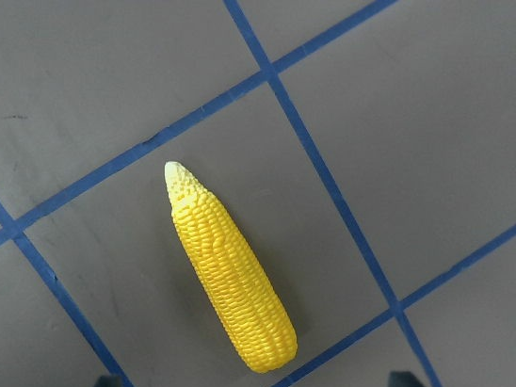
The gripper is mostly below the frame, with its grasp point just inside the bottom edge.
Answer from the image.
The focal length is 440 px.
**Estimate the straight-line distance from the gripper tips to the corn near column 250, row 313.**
My estimate: 6.7 in.

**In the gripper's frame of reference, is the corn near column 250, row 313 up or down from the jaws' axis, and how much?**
It's 1.0 in down.

